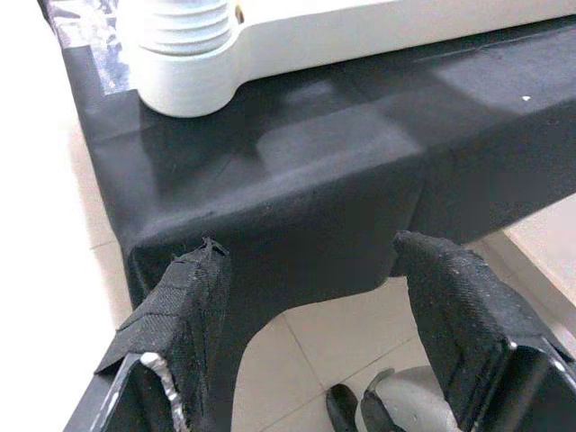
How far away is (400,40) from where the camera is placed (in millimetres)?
258

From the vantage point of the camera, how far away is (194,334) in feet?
0.240

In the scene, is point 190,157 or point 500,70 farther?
point 500,70

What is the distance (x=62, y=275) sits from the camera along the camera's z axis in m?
0.885

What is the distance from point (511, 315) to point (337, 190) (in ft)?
0.410

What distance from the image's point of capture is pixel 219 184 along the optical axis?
0.172 meters

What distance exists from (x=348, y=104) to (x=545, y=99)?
0.145 meters

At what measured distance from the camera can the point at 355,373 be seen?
853mm

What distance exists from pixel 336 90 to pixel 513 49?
0.554 feet

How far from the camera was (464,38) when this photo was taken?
28.6cm

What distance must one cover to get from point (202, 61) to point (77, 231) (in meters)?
0.940

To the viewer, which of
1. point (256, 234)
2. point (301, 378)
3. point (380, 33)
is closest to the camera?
point (256, 234)

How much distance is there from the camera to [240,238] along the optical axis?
174 millimetres

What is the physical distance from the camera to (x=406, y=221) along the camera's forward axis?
234 mm

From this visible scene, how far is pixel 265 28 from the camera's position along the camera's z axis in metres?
0.199

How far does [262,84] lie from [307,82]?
28 millimetres

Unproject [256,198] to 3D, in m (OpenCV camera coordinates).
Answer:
(-0.017, -0.009, 0.172)

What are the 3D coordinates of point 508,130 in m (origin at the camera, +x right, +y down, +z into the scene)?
(0.137, -0.055, 0.230)

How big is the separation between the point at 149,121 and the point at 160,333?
0.153m

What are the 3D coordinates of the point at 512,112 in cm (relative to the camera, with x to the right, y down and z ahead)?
(14.3, -6.8, 23.7)

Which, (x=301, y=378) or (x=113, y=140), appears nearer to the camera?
(x=113, y=140)

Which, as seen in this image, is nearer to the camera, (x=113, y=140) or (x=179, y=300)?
(x=179, y=300)

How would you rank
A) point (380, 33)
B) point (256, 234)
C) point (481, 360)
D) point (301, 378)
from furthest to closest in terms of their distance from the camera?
1. point (301, 378)
2. point (380, 33)
3. point (256, 234)
4. point (481, 360)
